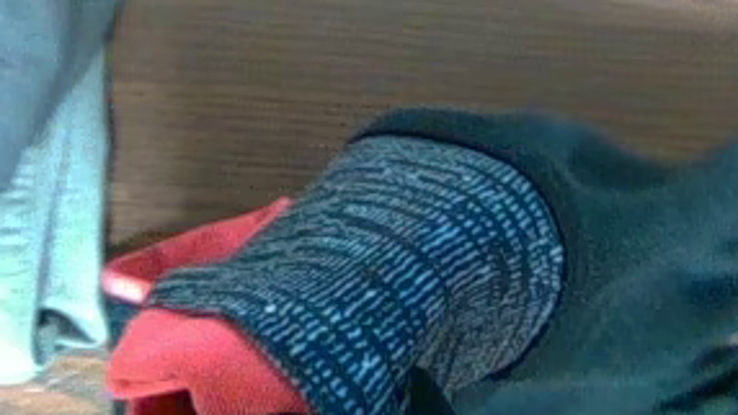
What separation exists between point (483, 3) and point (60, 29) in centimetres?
21.1

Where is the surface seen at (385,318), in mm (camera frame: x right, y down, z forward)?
(2, 12, 93)

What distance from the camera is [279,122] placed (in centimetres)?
39.0

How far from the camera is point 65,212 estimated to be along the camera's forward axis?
0.338 metres

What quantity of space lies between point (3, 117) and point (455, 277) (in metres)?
0.229

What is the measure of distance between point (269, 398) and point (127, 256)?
11.26 inches

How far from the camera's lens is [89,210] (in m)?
0.342

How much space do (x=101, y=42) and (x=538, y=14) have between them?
21.7cm

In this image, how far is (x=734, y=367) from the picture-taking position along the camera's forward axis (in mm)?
399

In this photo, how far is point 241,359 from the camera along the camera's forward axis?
87mm

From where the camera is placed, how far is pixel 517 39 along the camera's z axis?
423mm

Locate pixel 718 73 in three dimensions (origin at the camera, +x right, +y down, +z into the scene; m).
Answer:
(0.187, -0.072, 0.443)

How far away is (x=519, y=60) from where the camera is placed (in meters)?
0.421

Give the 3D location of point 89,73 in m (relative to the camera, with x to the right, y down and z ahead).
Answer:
(-0.119, -0.058, 0.353)

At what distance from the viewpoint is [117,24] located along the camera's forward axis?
0.383 m

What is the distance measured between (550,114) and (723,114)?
99 mm

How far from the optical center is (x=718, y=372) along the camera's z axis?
1.301ft

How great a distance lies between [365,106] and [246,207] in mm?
75
